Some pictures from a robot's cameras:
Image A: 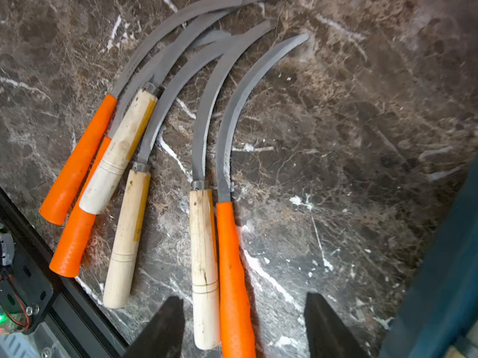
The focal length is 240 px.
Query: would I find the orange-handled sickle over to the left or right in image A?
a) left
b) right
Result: a
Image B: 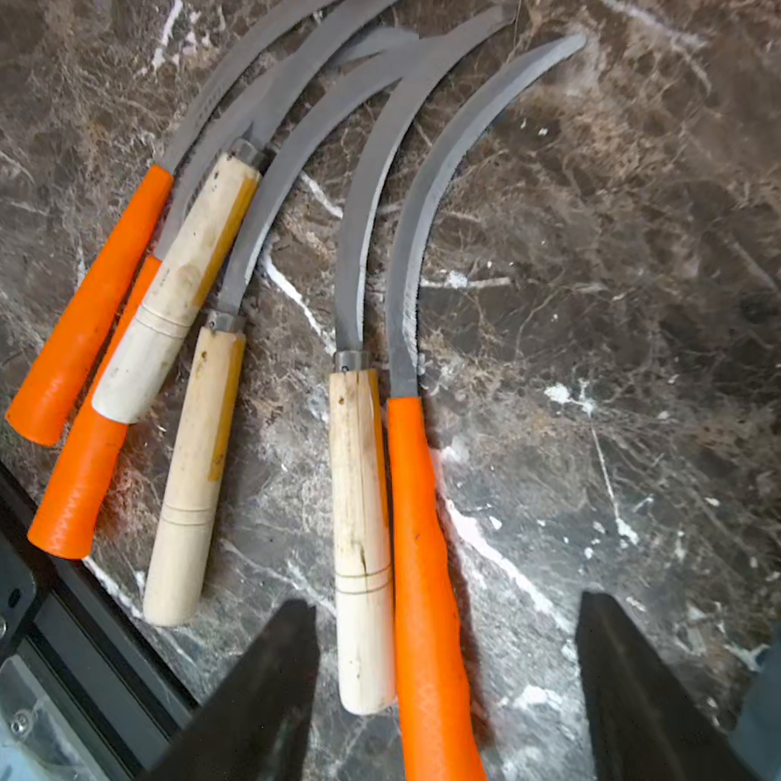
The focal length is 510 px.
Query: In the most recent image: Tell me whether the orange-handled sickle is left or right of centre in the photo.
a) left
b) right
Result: a
